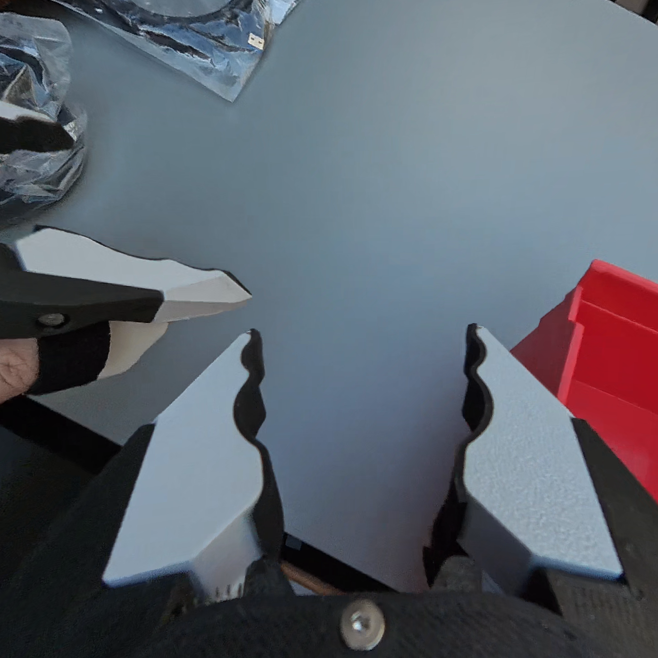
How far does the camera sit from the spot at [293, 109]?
0.324 m
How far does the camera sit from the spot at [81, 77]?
0.323 m
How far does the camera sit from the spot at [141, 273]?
0.152 m
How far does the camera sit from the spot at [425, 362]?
0.254 m
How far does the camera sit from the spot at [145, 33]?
0.322 m
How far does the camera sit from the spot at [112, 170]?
0.297 m
